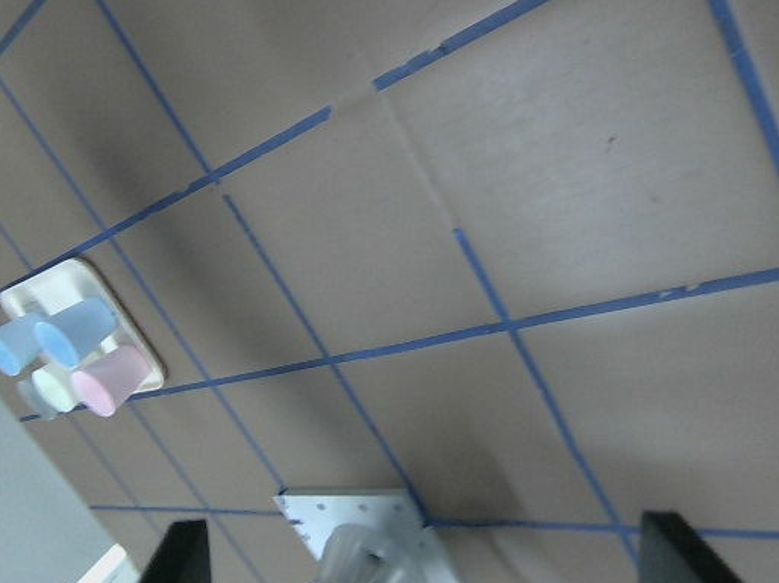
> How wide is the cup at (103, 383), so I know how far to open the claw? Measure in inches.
2.6 in
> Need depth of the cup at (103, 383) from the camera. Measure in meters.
0.939 m
